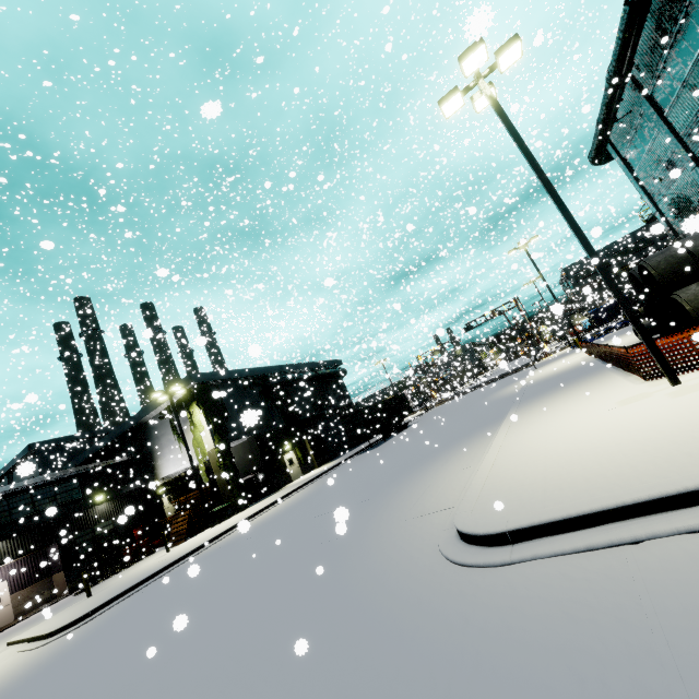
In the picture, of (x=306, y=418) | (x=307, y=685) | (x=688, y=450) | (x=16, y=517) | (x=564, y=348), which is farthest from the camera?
(x=564, y=348)

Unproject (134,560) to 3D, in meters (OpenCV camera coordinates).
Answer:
(-14.51, 14.29, 23.62)

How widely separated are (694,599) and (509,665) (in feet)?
5.41

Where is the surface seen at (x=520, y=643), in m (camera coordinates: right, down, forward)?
(1.61, 2.77, 3.29)

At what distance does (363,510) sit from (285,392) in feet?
82.0

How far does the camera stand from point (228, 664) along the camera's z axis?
209 inches

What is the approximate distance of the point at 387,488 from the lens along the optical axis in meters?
12.5

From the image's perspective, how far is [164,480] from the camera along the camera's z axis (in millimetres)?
33469

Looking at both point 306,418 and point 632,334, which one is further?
point 306,418

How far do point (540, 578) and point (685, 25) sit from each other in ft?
79.8

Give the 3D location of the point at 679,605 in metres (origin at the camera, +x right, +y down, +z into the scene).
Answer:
(2.79, 2.16, 2.95)

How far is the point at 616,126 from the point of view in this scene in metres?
25.7

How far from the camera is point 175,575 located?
46.9 ft

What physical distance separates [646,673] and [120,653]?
10.2 metres

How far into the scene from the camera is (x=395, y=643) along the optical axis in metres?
4.07

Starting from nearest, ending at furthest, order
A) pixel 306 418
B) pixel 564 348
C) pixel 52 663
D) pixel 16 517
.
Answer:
pixel 52 663 < pixel 16 517 < pixel 306 418 < pixel 564 348

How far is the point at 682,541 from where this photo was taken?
3.65m

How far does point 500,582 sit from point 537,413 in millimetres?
9287

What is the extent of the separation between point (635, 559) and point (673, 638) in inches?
44.2

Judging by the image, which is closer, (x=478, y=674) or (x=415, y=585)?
(x=478, y=674)

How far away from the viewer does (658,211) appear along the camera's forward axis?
2639cm

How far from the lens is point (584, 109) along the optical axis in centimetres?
452

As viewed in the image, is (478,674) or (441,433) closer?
(478,674)
